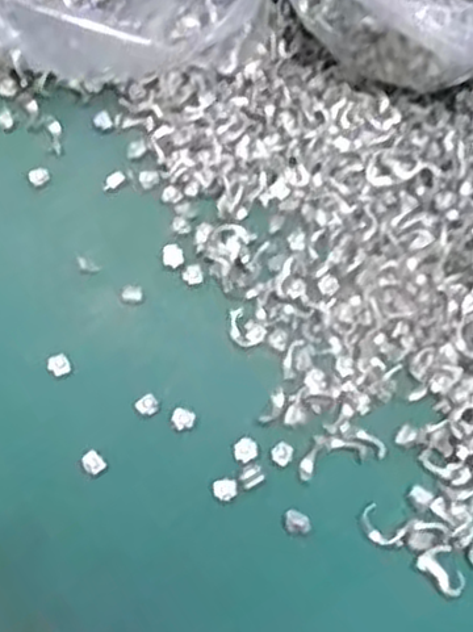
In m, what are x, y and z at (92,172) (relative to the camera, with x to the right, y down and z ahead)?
(-0.069, -0.068, 0.453)

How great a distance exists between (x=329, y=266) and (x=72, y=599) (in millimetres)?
187

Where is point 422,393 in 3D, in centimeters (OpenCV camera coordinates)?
(7.9, 3.3, 42.5)

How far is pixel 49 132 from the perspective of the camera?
0.457m

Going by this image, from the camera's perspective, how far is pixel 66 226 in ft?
1.441

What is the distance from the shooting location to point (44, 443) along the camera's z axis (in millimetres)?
393

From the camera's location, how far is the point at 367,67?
1.530ft

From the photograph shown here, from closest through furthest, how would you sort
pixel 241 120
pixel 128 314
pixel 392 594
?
pixel 392 594, pixel 128 314, pixel 241 120

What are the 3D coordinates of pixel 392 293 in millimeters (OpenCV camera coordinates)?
(68, -10, 440)

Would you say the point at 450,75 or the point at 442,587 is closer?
the point at 442,587

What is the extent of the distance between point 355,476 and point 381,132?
0.165m

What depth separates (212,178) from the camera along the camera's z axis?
1.501 ft

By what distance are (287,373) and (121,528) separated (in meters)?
0.098

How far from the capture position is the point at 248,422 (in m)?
0.408

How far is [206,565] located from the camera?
379 millimetres

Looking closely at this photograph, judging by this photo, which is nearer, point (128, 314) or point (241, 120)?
point (128, 314)

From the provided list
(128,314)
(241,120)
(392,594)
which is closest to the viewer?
(392,594)

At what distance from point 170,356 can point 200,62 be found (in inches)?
6.21

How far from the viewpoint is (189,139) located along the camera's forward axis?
18.24 inches

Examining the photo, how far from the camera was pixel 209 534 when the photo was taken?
0.385 metres

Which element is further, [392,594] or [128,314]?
[128,314]

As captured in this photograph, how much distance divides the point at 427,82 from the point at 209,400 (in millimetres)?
175

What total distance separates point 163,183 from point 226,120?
0.047 metres
